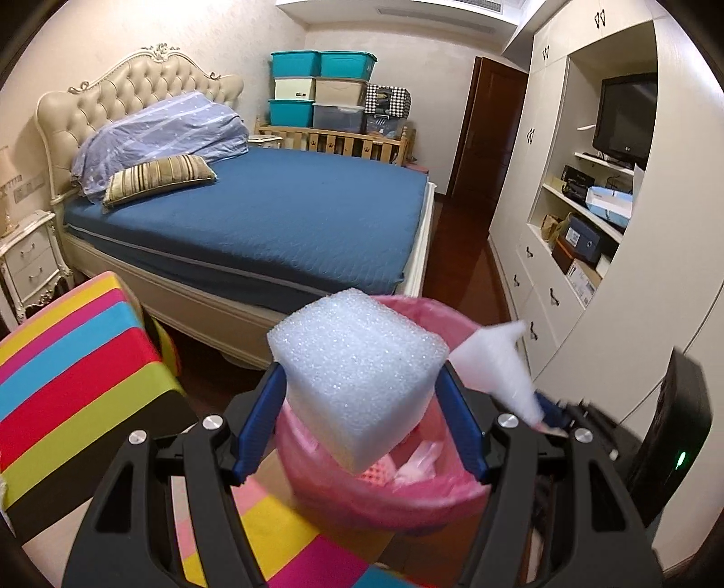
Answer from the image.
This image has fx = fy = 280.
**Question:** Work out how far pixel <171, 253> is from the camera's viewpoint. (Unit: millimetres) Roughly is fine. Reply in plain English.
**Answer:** I'd estimate 723 millimetres.

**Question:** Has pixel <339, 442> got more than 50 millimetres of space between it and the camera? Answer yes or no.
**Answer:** yes

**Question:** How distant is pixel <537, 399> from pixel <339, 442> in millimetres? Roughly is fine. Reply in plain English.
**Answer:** The distance is about 149 millimetres.

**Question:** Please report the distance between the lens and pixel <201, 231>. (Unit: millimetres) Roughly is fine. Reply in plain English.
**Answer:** Pixel <201, 231> sits about 704 millimetres away.

